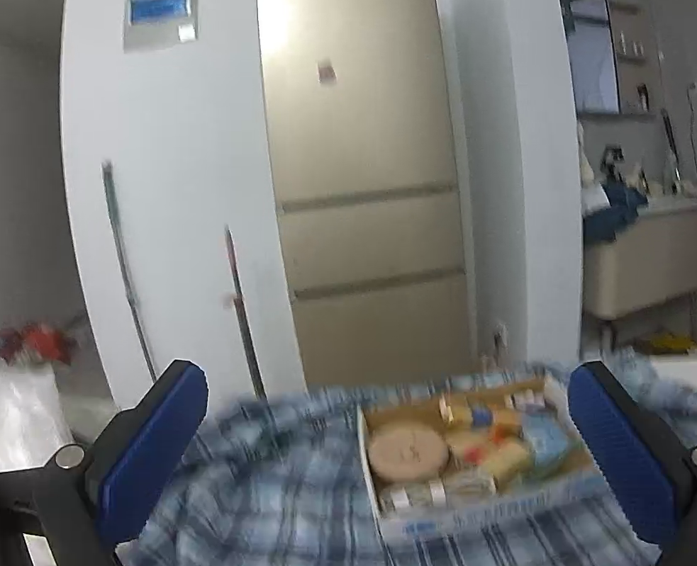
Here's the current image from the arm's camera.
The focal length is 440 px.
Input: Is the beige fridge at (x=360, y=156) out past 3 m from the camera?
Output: Nope.
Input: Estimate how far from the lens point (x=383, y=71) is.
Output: Around 1.120 m.
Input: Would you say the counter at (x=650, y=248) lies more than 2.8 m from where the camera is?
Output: Nope.
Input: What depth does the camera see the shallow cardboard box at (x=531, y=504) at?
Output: 0.351 m, roughly.
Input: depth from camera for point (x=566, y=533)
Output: Maybe 0.312 m.
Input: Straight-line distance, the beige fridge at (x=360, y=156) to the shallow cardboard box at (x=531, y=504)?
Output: My estimate is 1.009 m.
